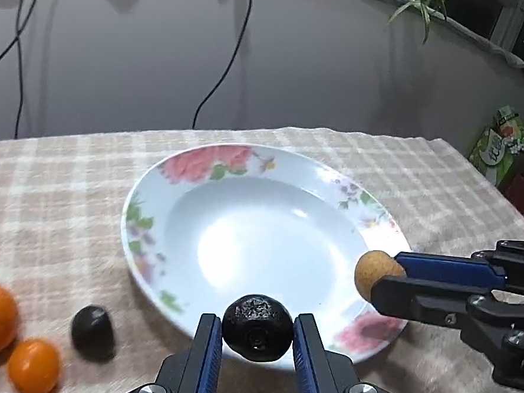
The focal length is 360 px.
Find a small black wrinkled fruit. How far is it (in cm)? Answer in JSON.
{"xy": [257, 327], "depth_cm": 11.8}
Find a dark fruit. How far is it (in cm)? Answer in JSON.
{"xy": [94, 333], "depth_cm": 15.0}
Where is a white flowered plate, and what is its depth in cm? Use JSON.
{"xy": [265, 170], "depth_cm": 27.2}
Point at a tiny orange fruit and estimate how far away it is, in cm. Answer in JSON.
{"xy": [33, 368], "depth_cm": 12.8}
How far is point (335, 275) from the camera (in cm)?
23.2
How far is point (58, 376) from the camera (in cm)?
13.8
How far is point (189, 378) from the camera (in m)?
0.086
